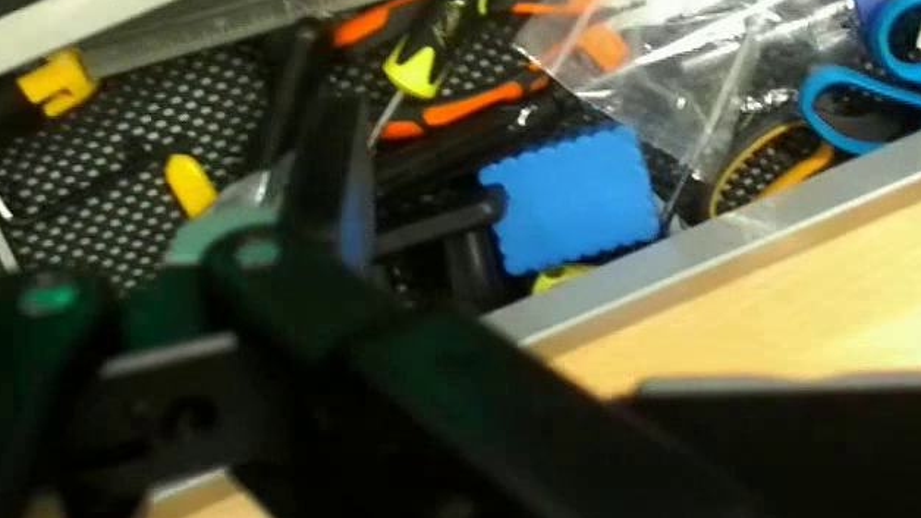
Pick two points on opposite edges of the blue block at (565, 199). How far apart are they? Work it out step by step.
Real span: about 6.8 cm
Endpoints: (497, 219), (649, 176)
Span in the image = sqrt((649 - 497)^2 + (219 - 176)^2) = 158 px
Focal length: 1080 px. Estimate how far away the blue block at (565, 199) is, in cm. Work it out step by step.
Distance = focal length * real span / span in the image = 1080 * 6.8 / 158 = 46.5 cm
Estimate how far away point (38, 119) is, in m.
0.431
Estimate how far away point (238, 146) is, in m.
0.458
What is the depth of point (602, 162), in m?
0.460
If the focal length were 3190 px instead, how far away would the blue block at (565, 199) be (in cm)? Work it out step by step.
Distance = focal length * real span / span in the image = 3190 * 6.8 / 158 = 137.3 cm
